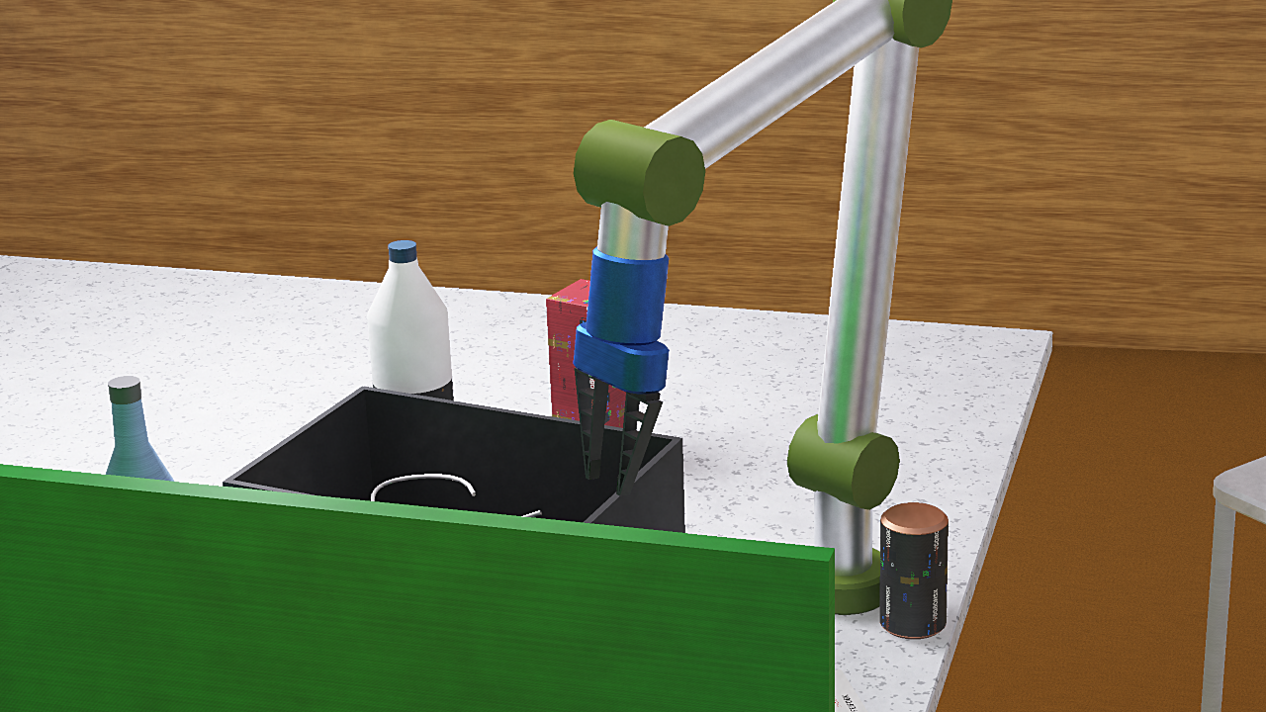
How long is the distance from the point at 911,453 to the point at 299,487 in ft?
2.408

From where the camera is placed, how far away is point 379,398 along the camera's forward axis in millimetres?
2417

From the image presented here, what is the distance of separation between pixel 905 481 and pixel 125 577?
1117 mm

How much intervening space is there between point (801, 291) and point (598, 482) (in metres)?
2.597

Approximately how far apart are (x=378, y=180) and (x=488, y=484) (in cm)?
266.4

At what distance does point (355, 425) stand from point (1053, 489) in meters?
2.063

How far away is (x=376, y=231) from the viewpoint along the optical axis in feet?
16.477

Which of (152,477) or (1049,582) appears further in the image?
(1049,582)

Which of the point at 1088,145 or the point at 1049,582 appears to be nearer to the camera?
the point at 1049,582

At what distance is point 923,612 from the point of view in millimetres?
2206

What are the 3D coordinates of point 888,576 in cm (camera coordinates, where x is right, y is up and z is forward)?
(25.1, -21.6, 220.6)

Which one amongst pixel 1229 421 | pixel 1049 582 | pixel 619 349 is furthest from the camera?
pixel 1229 421

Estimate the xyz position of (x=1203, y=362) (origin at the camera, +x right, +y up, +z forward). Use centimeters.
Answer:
(119.2, -1.3, 470.5)

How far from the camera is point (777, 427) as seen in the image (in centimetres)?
270.9

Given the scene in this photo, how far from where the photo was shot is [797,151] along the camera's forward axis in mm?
4766

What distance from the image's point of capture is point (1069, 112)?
15.167 ft

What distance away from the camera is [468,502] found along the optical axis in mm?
2415

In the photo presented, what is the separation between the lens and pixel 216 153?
502.5cm

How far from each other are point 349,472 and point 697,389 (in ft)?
1.869

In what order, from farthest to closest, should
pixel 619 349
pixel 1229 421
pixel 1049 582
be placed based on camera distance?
1. pixel 1229 421
2. pixel 1049 582
3. pixel 619 349

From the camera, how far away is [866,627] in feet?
7.371

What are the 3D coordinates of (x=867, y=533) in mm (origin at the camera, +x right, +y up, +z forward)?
(237, -179, 2270)

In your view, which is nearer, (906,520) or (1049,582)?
(906,520)
